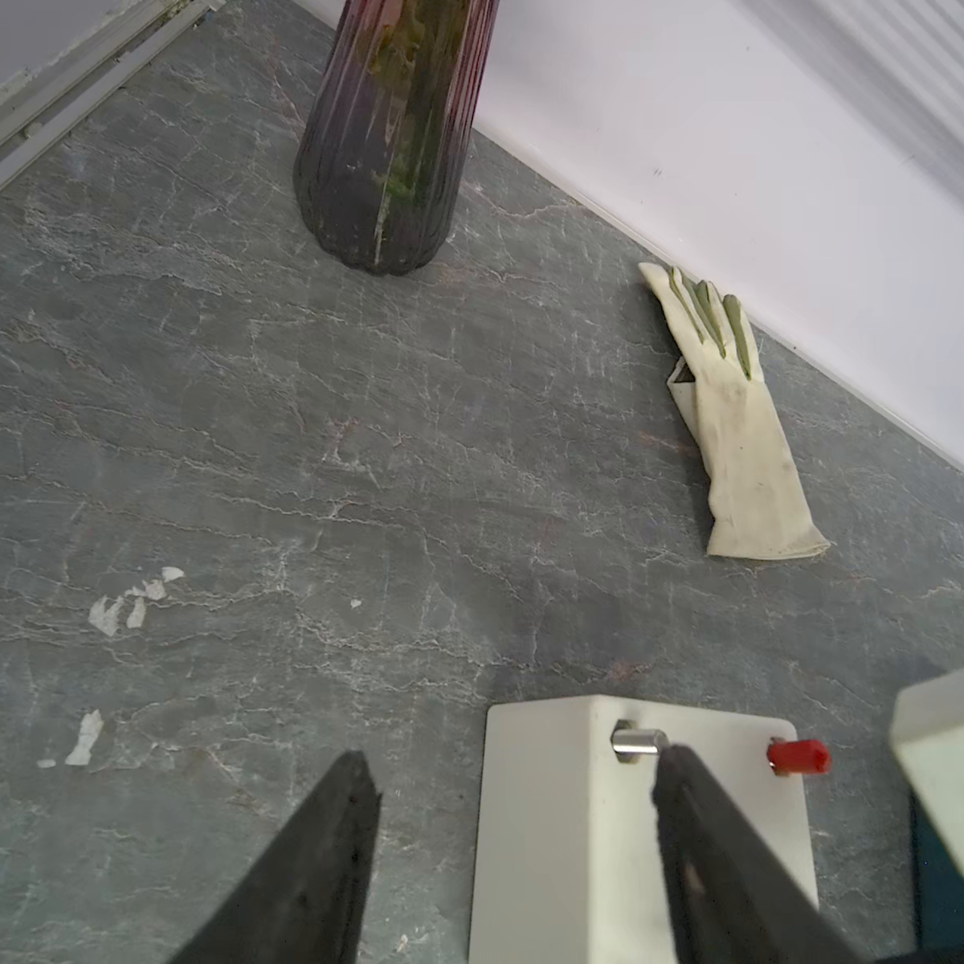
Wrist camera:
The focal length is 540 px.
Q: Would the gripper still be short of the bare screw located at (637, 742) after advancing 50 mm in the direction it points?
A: Yep.
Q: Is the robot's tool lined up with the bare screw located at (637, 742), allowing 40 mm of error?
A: Nope.
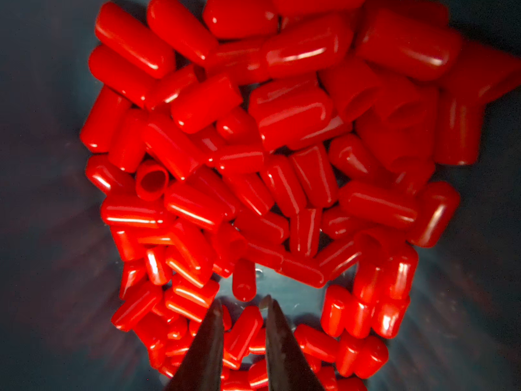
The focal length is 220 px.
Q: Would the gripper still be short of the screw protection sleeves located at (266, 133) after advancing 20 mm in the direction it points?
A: Nope.
